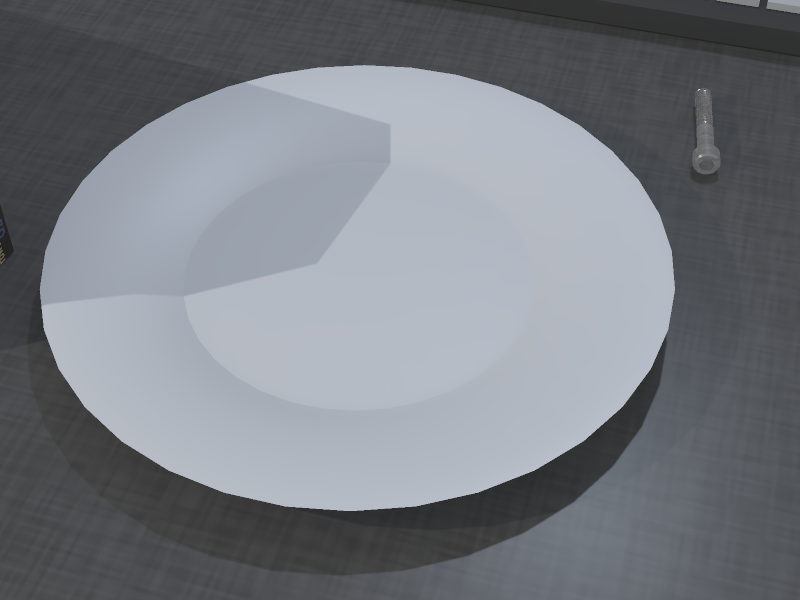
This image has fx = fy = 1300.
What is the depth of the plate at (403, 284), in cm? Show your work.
Physical span ≈ 19.1 cm
Edges: (42, 310), (672, 265)
Apparent span = √((672 − 42)² + (310 − 265)²) = 632 px
Depth = focal length × physical span / apparent span = 1300 × 19.1 / 632 = 39.3 cm
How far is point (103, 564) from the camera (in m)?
0.341
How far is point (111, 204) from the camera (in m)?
0.421
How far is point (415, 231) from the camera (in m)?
0.424
